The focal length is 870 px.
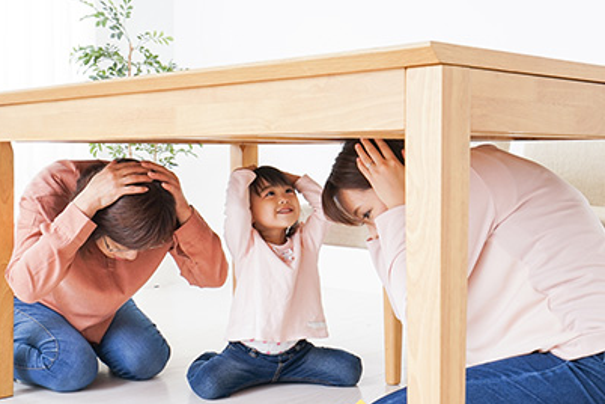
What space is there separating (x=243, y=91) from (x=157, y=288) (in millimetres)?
2278

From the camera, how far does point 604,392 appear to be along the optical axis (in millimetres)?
1178

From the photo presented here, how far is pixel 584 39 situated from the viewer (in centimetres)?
249

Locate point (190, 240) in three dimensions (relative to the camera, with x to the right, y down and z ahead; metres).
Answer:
(-0.23, 0.08, 1.78)

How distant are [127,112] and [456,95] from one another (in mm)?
579

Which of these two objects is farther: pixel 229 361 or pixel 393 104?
pixel 229 361

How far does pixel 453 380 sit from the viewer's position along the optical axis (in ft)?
3.02

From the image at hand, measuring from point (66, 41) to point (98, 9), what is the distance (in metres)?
0.20

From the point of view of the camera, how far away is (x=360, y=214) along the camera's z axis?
1371mm

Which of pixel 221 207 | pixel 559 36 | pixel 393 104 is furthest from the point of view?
pixel 221 207

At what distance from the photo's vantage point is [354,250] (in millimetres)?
3193

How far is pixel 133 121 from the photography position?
1.29 metres

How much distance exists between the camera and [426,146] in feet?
2.95

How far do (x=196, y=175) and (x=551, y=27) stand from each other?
177 centimetres

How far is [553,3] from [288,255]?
131 cm

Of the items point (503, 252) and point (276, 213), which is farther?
point (276, 213)

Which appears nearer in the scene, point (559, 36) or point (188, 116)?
point (188, 116)

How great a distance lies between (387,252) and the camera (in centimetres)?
124

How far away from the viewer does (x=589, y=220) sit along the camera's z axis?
1268 millimetres

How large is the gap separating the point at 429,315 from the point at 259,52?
268 centimetres

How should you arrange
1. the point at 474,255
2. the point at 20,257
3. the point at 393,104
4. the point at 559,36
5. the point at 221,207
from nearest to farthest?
the point at 393,104 → the point at 474,255 → the point at 20,257 → the point at 559,36 → the point at 221,207

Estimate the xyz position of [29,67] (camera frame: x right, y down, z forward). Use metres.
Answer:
(-1.04, -0.51, 3.33)

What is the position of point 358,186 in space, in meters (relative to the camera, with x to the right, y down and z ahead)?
(0.09, -0.02, 1.33)
